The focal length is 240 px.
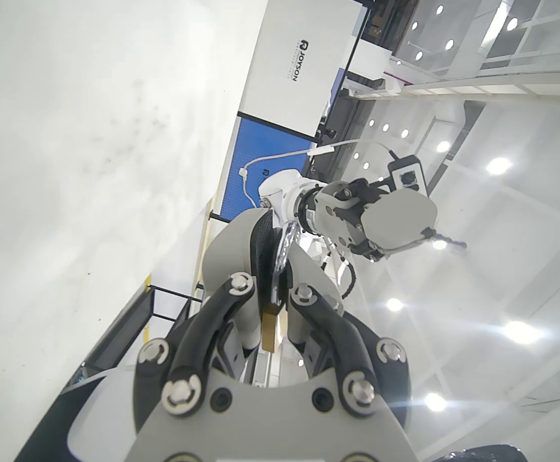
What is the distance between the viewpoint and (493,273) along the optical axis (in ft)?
20.099

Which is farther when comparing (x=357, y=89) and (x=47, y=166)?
(x=357, y=89)

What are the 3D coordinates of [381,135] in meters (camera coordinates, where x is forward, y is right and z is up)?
(9.828, 4.130, 3.902)

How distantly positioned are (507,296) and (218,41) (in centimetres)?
822.5

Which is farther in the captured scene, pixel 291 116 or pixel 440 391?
pixel 440 391

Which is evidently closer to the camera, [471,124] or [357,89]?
[471,124]

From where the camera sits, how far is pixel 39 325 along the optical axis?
0.581ft

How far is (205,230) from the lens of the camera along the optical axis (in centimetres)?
401.4

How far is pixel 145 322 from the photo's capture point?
2351 mm

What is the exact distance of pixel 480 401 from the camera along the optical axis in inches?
229.49

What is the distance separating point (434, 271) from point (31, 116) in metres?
8.826

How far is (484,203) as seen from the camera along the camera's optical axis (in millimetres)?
6545

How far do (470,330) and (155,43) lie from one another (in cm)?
859.3

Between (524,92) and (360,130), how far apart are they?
18.487 ft

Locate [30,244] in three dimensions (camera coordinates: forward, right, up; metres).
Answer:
(0.144, -0.160, -0.008)

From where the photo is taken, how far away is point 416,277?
7716mm

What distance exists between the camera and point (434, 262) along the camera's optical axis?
7392 mm
